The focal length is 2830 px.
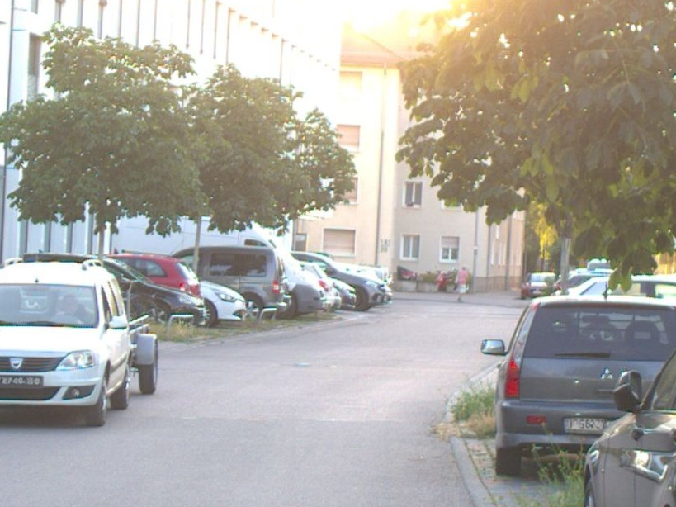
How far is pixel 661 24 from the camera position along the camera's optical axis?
51.1ft

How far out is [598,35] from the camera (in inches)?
629

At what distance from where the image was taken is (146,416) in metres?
30.7

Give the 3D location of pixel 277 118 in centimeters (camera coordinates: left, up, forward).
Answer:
(138, 306, 6448)

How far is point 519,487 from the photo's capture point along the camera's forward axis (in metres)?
21.8

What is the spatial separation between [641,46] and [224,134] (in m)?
38.5

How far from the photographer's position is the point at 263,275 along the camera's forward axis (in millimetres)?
66950

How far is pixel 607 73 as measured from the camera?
50.3ft

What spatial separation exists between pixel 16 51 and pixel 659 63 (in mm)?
53310

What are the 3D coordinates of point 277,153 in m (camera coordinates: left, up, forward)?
(1.36, 2.24, 63.92)

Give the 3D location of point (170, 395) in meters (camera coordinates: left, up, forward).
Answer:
(2.08, -1.75, 35.02)

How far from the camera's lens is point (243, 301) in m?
62.0

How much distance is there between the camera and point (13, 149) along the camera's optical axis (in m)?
66.7

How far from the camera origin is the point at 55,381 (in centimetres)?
2853

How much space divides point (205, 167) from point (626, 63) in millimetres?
38641
